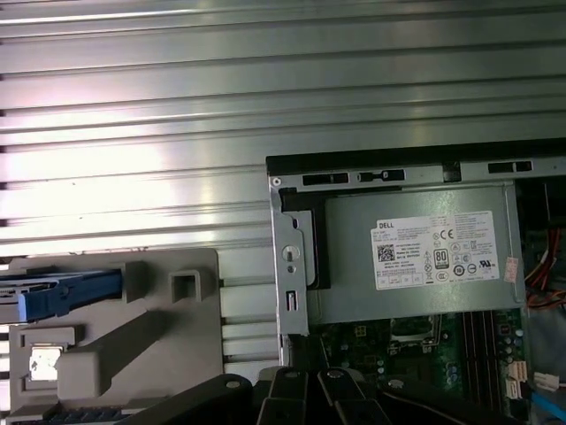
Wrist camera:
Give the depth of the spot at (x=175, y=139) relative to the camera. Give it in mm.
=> I'd estimate 376 millimetres.
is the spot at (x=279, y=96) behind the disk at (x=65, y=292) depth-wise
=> yes
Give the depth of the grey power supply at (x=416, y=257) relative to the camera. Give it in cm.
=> Approximately 21.4 centimetres.
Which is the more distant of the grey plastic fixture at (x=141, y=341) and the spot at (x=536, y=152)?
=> My answer is the grey plastic fixture at (x=141, y=341).
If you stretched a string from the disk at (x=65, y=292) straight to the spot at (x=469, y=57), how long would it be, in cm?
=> Around 45.0 centimetres.
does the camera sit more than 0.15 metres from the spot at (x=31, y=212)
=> yes
